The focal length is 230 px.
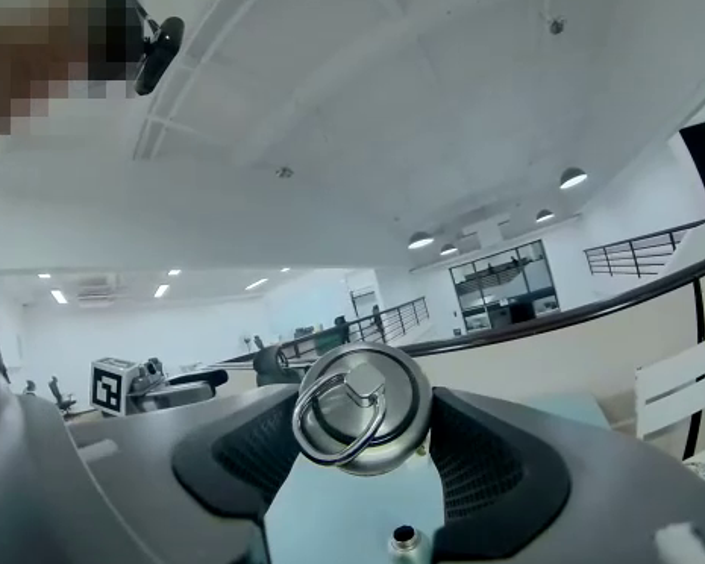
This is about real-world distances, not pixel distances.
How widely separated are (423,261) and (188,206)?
5.55 m

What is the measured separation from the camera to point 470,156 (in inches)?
144.75

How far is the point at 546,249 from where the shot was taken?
5173 millimetres

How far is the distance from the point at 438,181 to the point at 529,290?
13.635 ft

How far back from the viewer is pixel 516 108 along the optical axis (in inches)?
97.60

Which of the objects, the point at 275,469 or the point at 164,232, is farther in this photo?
the point at 164,232

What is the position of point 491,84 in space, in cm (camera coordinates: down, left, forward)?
(-266.7, -182.0, 212.1)

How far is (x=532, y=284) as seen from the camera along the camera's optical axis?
536.1cm

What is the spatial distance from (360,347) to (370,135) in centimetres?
360.1

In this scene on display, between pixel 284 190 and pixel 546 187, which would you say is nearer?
pixel 284 190

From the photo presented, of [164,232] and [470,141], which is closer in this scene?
[164,232]

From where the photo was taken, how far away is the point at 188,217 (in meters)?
2.52

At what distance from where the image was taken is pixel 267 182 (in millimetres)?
3265

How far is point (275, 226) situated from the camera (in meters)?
3.50

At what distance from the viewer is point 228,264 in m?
3.00

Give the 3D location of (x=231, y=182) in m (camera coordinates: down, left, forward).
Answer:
(-1.375, 1.713, 2.859)

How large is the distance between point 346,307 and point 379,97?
171.52 inches

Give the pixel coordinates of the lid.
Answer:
(363, 397)
